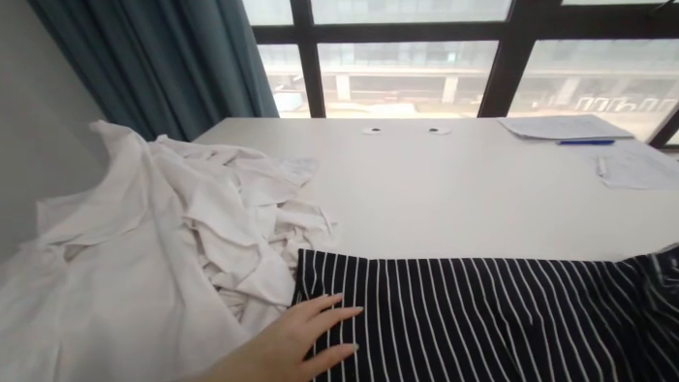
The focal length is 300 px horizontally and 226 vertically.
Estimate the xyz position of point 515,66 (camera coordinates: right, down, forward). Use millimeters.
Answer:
(699, -640, 1253)

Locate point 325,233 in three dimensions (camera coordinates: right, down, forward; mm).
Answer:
(-20, 89, 463)

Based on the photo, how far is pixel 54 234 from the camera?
446 mm

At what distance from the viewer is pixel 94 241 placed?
442mm

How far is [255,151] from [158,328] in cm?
41.8

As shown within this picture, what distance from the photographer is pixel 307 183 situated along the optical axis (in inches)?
25.33

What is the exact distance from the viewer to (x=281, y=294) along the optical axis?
0.348 m

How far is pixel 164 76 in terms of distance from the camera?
4.125ft

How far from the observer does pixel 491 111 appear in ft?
4.500

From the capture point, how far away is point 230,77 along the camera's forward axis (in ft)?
4.081

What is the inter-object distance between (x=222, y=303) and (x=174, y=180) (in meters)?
0.268

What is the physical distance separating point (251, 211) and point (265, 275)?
0.422ft

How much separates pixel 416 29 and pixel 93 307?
58.31 inches

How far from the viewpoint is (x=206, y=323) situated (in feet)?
1.017

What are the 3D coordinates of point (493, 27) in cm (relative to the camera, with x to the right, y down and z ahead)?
(57.9, -79.8, 121.7)

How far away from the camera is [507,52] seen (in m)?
1.237
